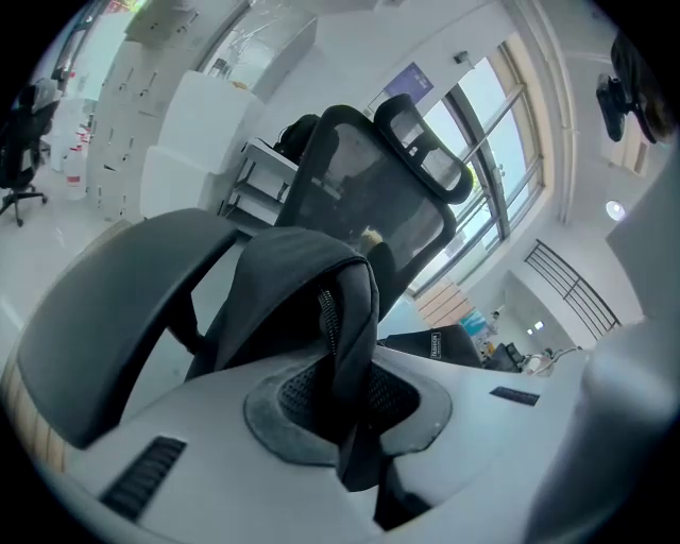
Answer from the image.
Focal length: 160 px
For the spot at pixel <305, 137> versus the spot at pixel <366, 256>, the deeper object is the spot at pixel <305, 137>.
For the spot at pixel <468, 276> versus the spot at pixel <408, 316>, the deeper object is the spot at pixel <468, 276>.
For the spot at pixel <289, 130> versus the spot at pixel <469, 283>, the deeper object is the spot at pixel <469, 283>.
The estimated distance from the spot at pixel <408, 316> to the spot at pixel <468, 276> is 217.3 cm.
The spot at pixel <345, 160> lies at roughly 33.7 cm from the camera.
